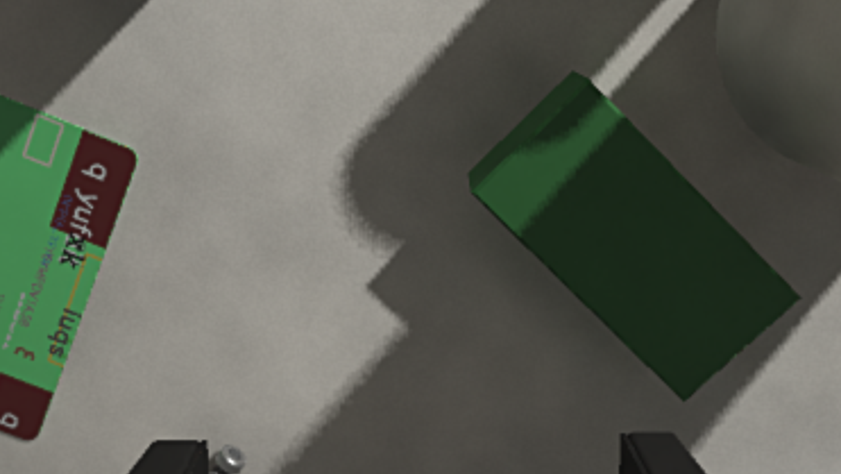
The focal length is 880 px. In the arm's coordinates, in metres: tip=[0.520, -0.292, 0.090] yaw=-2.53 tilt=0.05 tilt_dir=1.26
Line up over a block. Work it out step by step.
Block: pixel (629, 237)
Going straight down, the gripper lands at: (426, 301)
Offset right in the image ≈ 0.046 m
Offset up in the image ≈ 0.024 m
Image right, in the arm's axes = (cos(yaw), sin(yaw)) = (cos(-2.53), sin(-2.53)) = (-0.819, -0.574)
Image up, in the arm's axes = (-sin(yaw), cos(yaw)) = (0.574, -0.819)
Move = offset right × image right + offset up × image up = 0.046 × (-0.819, -0.574) + 0.024 × (0.574, -0.819) = (-0.024, -0.046) m
Target = tip + move = (0.520, -0.292) + (-0.024, -0.046) = (0.496, -0.338) m
Length of the move = √((-0.024)² + (-0.046)²) = 0.052 m
Lined up already (within 0.02 m)? 0.052 ≥ 0.02, so no
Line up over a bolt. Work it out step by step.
Bolt: pixel (223, 470)
Going straight down, the gripper lands at: (426, 301)
Offset right in the image ≈ -0.054 m
Offset up in the image ≈ -0.044 m
Image right, in the arm's axes = (cos(yaw), sin(yaw)) = (cos(-2.53), sin(-2.53)) = (-0.819, -0.574)
Image up, in the arm's axes = (-sin(yaw), cos(yaw)) = (0.574, -0.819)
Move = offset right × image right + offset up × image up = -0.054 × (-0.819, -0.574) + (-0.044) × (0.574, -0.819) = (0.019, 0.067) m
Target = tip + move = (0.520, -0.292) + (0.019, 0.067) = (0.539, -0.225) m
Length of the move = √(0.019² + 0.067²) = 0.070 m
Lined up already (within 0.02 m)? 0.070 ≥ 0.02, so no
